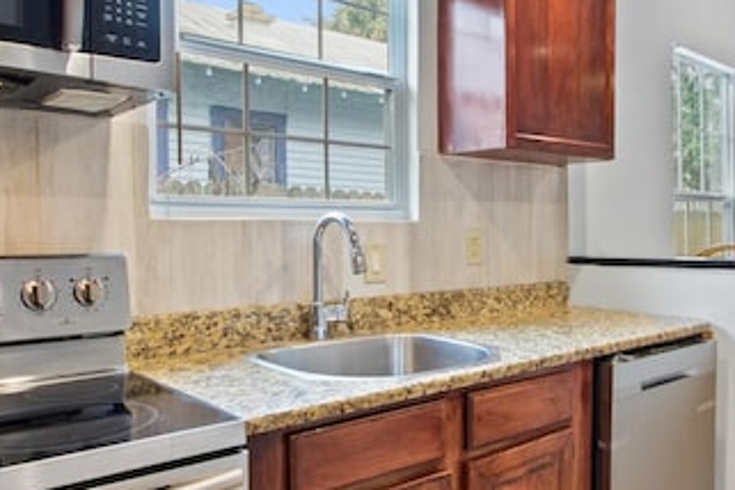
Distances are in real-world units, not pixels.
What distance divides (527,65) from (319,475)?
1.44 m

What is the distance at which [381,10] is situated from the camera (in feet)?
7.71

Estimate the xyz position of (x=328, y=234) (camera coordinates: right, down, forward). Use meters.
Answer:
(-0.10, -0.03, 2.11)

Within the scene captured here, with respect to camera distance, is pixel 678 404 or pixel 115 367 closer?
pixel 115 367

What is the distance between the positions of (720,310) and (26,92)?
2.05 meters

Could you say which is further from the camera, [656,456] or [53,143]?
[656,456]

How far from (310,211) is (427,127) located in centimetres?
53

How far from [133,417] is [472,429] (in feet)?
2.41

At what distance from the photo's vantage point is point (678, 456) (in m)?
2.08

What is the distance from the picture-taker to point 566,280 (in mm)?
2738

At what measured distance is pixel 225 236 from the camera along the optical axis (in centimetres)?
191

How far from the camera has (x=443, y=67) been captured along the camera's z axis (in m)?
2.37

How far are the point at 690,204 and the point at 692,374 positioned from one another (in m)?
1.69

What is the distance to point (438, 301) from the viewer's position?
234 centimetres

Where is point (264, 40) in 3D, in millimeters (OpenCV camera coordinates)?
(-290, -599, 2087)

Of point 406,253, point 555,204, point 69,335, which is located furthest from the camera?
point 555,204

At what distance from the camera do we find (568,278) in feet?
9.00

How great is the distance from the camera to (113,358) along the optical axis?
1612 millimetres

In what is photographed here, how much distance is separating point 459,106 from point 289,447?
52.7 inches

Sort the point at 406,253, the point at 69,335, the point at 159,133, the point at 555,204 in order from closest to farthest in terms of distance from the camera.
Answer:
1. the point at 69,335
2. the point at 159,133
3. the point at 406,253
4. the point at 555,204

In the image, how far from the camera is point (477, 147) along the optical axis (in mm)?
2248

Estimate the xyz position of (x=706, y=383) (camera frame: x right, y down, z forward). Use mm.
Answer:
(1090, 445, 2161)

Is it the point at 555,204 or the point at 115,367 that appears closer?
the point at 115,367
